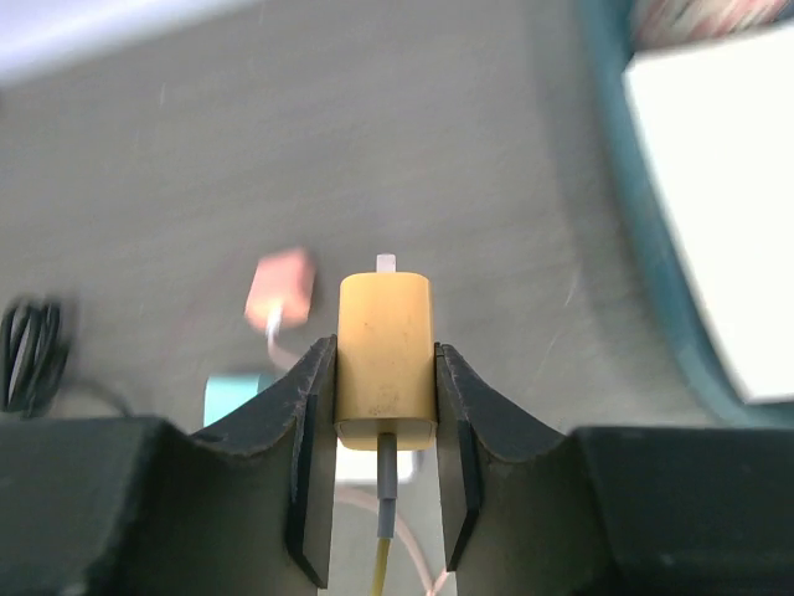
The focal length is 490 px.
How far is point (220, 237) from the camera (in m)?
0.40
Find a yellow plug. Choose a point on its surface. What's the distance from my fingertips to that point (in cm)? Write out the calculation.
Where the fingertips would meet: pixel (389, 356), depth ~ 14.9 cm
Yellow plug: pixel (385, 347), depth ~ 12.7 cm
Forward = object depth - fingertip depth = 12.7 - 14.9 = -2.2 cm
Right of the fingertips ~ -0.1 cm
Down from the fingertips ~ -0.5 cm
Distance = sqrt(forward**2 + right**2 + down**2) = sqrt((-2.2)**2 + (-0.1)**2 + (-0.5)**2) = 2.3 cm
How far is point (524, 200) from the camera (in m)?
0.35
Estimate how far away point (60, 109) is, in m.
0.46
